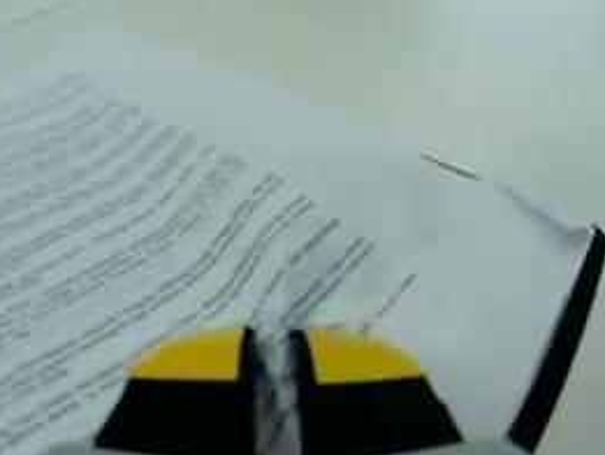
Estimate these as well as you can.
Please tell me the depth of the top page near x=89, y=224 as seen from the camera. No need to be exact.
16 centimeters
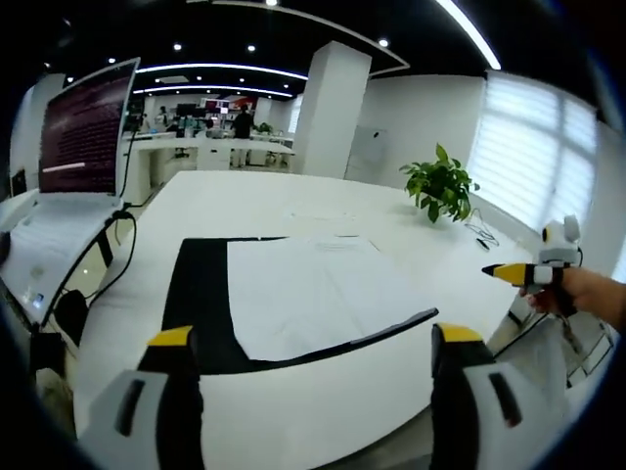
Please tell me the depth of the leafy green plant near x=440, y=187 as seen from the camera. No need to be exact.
79 centimeters
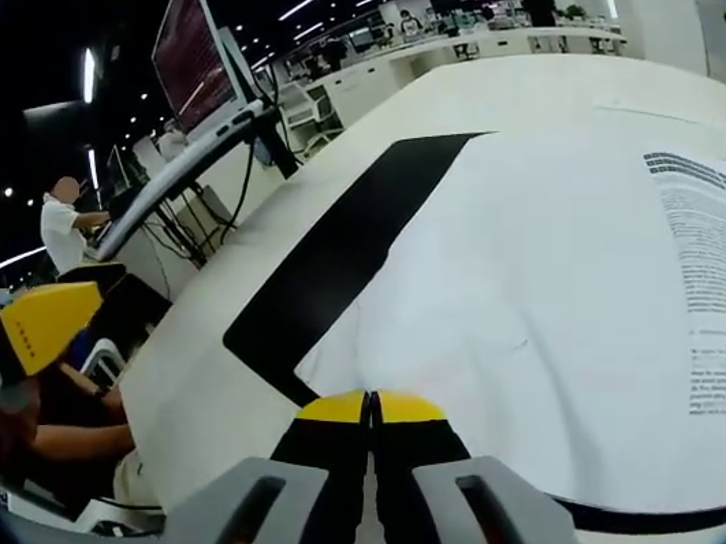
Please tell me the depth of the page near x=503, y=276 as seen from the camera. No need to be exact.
14 centimeters
